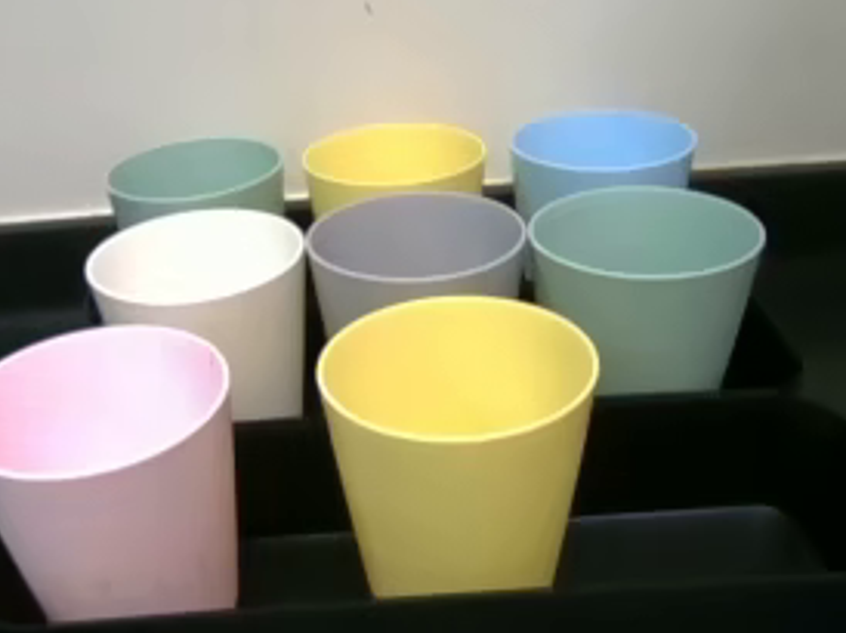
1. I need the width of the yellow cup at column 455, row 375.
68 millimetres
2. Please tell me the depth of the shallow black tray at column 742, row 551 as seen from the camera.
337 millimetres
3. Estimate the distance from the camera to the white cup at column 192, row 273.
395 millimetres
